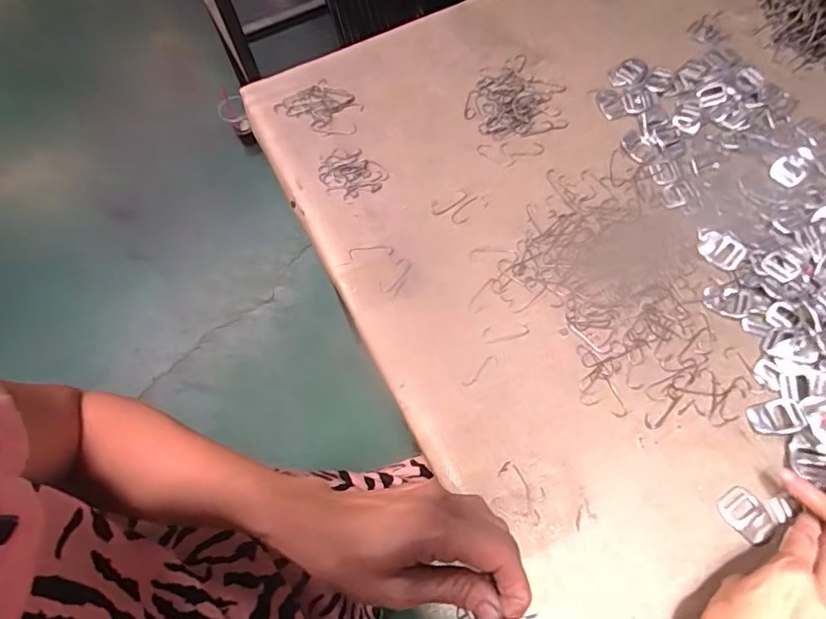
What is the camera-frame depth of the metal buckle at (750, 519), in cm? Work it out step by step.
Edges: (721, 496), (770, 538)
Real size across the line of sight: about 5.0 cm
Size in the image = sqrt((770 - 721)^2 + (538 - 496)^2) = 65 px
Focal length: about 530 px
Depth = focal length * real size / size in the image = 530 * 5.0 / 65 = 40.8 cm
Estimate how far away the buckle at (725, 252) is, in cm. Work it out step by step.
Edges: (698, 233), (741, 262)
Real size across the line of sight: about 4.9 cm
Size in the image = sqrt((741 - 698)^2 + (262 - 233)^2) = 52 px
Depth = focal length * real size / size in the image = 530 * 4.9 / 52 = 49.9 cm
